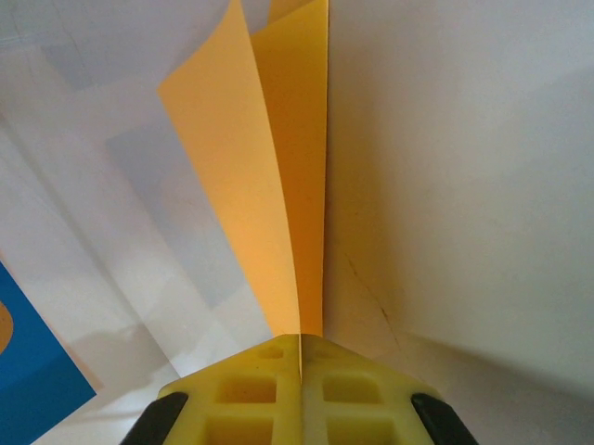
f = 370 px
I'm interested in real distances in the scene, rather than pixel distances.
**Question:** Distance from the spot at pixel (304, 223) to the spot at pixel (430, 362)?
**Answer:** 2.0 inches.

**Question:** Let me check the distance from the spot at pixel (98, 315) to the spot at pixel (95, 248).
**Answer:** 4.9 inches.

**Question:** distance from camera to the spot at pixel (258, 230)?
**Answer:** 5.0 inches.

